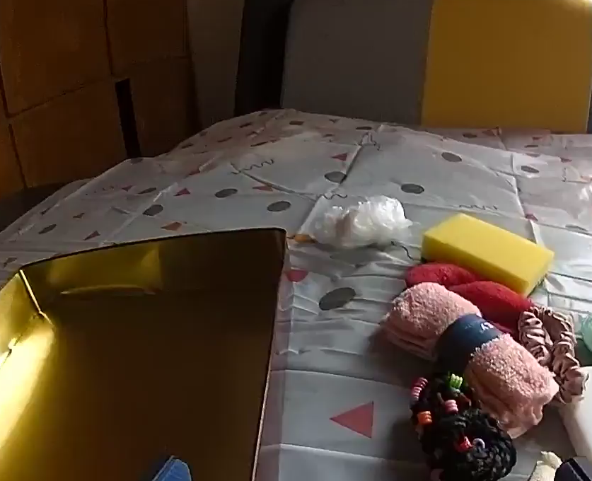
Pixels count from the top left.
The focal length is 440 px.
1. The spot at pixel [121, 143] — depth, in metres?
Somewhere near 1.267 m.
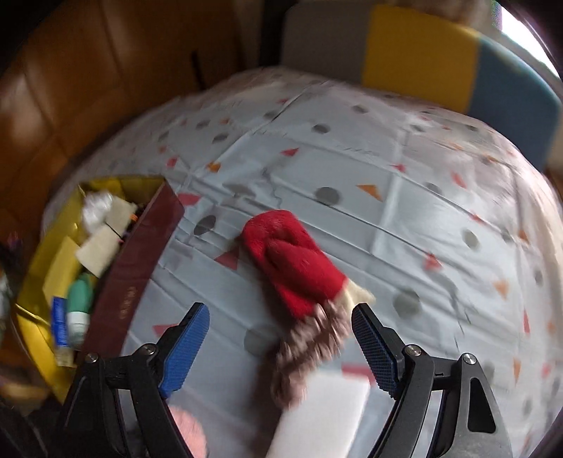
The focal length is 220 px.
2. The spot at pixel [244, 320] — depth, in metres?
Somewhere near 0.177 m.
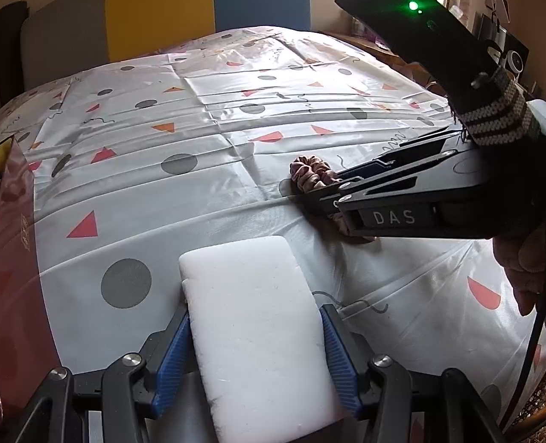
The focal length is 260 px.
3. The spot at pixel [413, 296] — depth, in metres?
Somewhere near 0.139 m.
